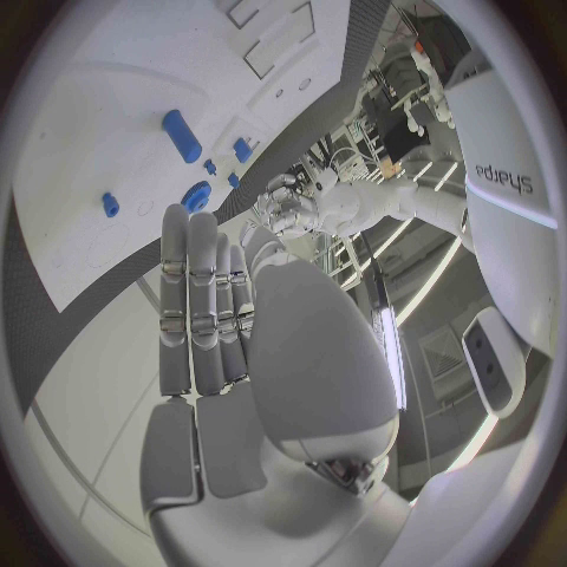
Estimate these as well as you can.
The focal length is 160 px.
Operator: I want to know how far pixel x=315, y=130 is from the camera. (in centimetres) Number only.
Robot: 42.8
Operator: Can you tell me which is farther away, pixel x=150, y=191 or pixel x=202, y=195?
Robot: pixel x=202, y=195
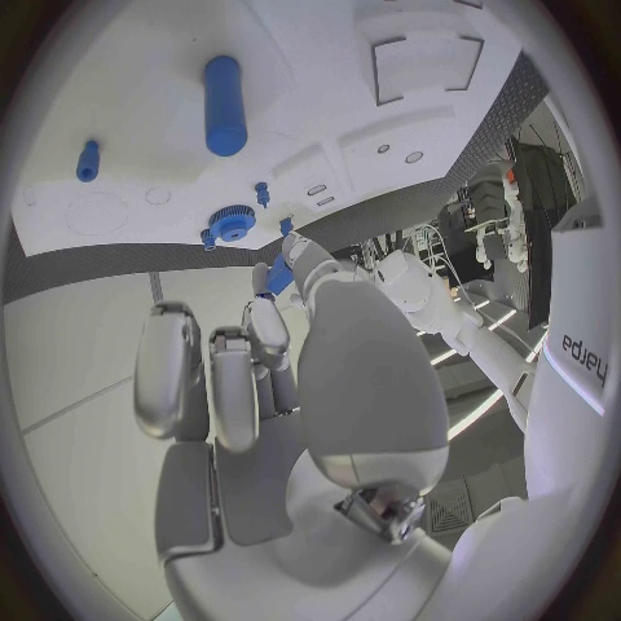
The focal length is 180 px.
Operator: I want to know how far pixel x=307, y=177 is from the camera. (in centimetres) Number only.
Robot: 16.5
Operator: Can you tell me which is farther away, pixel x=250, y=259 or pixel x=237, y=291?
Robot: pixel x=237, y=291
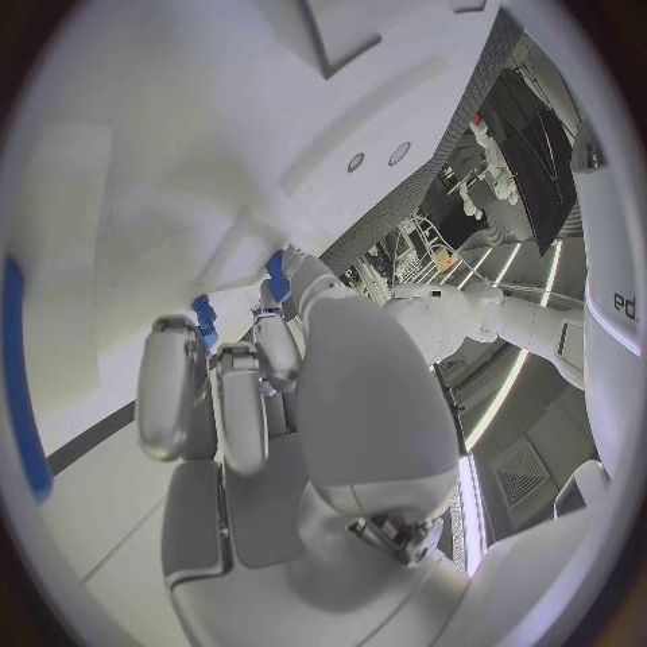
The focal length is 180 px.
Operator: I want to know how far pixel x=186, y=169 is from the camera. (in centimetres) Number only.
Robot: 4.3
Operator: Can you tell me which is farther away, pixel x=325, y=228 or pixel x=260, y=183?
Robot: pixel x=325, y=228
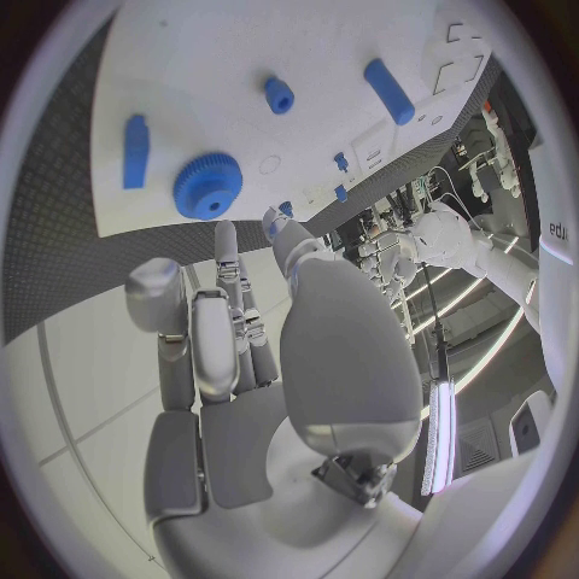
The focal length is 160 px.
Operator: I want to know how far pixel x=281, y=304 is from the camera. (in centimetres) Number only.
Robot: 139.1
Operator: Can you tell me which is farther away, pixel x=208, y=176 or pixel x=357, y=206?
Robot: pixel x=357, y=206
